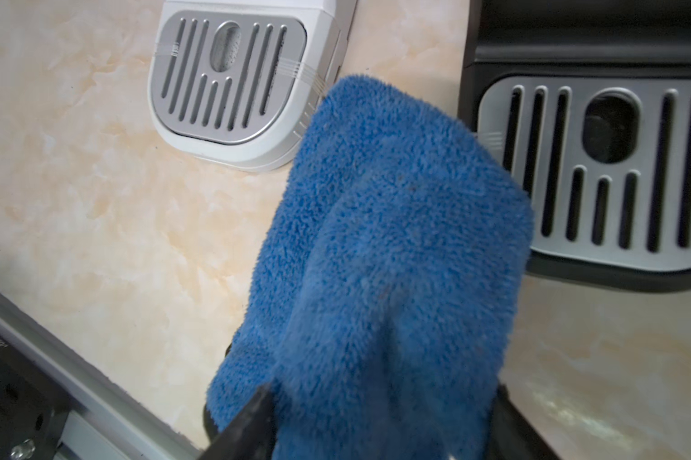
What advance is still needed to bring the fingertips level with the white plastic coffee machine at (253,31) (mm)?
=> 132 mm.
Where does the white plastic coffee machine sit laterally compared with the fingertips (mm)?
=> Left 70 mm.
i need the depth for the fluffy blue cloth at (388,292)
Report lengths in mm.
=> 80 mm.
How much should the claw move across and up or down to aim at the fluffy blue cloth (mm)?
=> Right 2 mm, then up 39 mm.
